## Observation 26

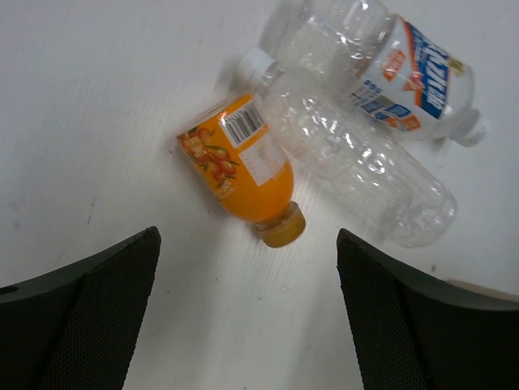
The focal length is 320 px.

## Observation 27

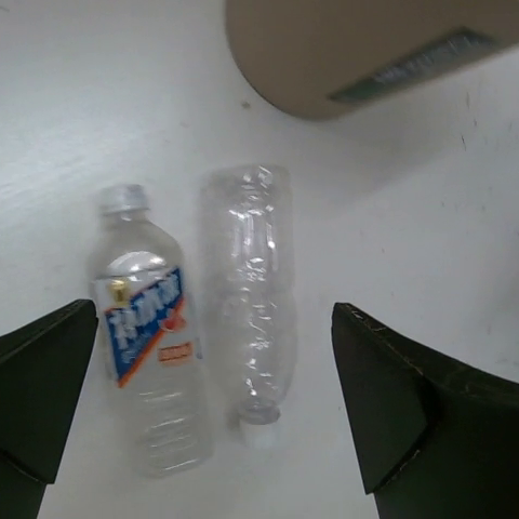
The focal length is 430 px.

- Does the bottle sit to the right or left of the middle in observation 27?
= left
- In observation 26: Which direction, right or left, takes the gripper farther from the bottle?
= left
